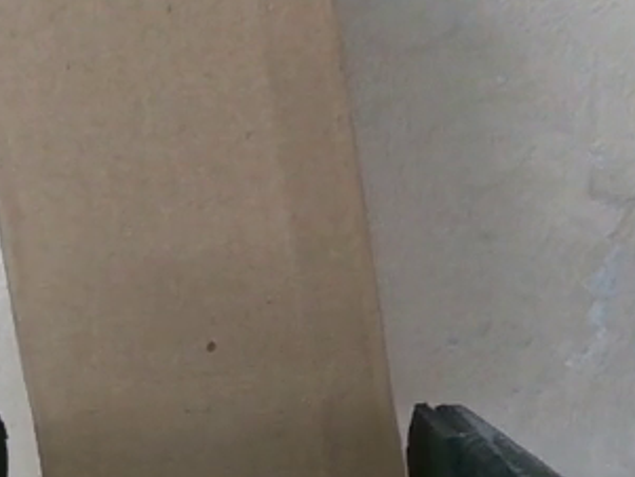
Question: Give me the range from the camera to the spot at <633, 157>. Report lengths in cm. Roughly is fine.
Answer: Roughly 21 centimetres from the viewpoint.

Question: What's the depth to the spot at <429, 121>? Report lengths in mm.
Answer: Estimated at 211 millimetres.

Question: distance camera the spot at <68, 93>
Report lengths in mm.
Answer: The camera is 120 millimetres from the spot at <68, 93>.

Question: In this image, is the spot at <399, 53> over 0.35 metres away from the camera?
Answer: No.

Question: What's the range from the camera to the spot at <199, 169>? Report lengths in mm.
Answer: Close to 121 millimetres.

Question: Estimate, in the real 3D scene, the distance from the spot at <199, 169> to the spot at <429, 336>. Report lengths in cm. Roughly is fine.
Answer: My estimate is 11 centimetres.

